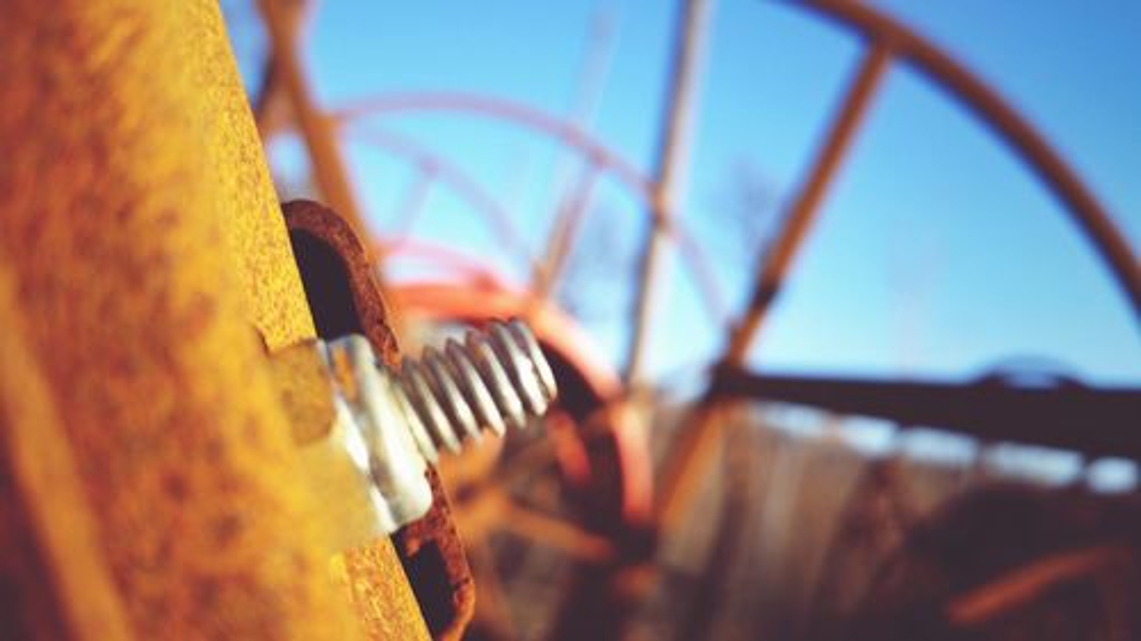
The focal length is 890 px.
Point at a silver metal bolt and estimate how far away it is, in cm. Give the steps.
Position in the image: (432, 407)
Edges: (348, 452), (539, 350)
Size in the image = sqrt((539 - 348)^2 + (452 - 350)^2) = 217 px
True size: about 2.9 cm
Depth = focal length * true size / size in the image = 890 * 2.9 / 217 = 11.9 cm
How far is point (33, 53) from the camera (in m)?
0.08
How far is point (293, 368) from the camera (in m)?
0.09
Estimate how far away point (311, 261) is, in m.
0.13
